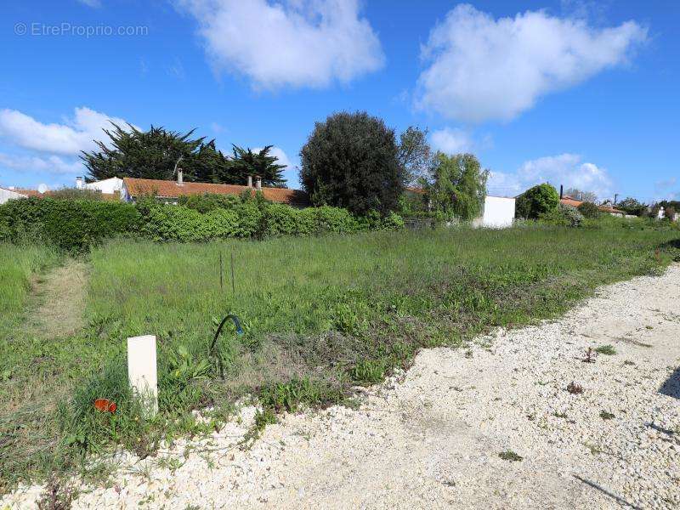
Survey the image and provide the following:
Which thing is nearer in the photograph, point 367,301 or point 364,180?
point 367,301

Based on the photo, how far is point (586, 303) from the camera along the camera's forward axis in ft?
26.0

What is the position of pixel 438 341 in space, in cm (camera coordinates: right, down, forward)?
(138, 121, 557)

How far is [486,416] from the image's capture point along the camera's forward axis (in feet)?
12.2

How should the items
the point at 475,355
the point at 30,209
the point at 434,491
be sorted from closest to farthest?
1. the point at 434,491
2. the point at 475,355
3. the point at 30,209

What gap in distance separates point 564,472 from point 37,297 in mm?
9141

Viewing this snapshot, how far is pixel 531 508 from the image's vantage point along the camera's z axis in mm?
2537

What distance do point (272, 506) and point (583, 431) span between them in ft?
8.90

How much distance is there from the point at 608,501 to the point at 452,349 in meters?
2.84

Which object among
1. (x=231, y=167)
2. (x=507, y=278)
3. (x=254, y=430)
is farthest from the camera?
(x=231, y=167)

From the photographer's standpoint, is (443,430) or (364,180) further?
(364,180)

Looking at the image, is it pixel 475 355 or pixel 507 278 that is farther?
pixel 507 278

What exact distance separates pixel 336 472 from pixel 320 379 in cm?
130

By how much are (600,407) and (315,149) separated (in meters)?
21.3

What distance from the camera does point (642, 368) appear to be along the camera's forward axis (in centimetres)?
483

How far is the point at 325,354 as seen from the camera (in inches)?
188

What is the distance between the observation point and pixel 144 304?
649cm

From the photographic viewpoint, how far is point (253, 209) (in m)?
17.5

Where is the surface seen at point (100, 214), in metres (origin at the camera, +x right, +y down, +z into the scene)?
(-8.42, -1.42, 13.98)

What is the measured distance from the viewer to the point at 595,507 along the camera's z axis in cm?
255

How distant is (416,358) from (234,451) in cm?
270

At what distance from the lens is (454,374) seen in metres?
4.66

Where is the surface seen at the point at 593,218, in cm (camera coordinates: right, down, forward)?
(2158, -315, 3378)
